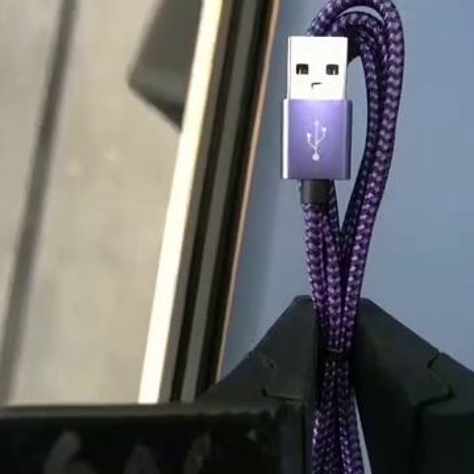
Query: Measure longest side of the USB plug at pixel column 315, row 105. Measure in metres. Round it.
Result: 0.03
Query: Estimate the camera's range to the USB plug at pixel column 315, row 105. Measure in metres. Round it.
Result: 0.09
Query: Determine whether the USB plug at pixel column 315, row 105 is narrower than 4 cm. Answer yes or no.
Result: Yes.
